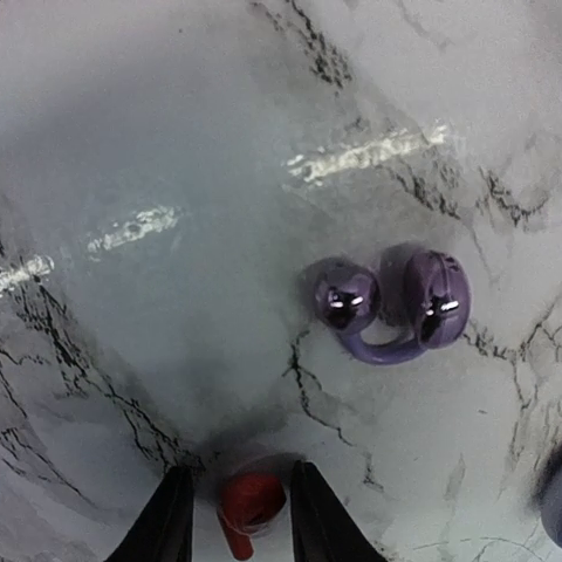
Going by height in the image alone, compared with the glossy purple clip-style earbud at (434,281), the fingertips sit lower.
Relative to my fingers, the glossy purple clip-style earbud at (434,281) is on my right.
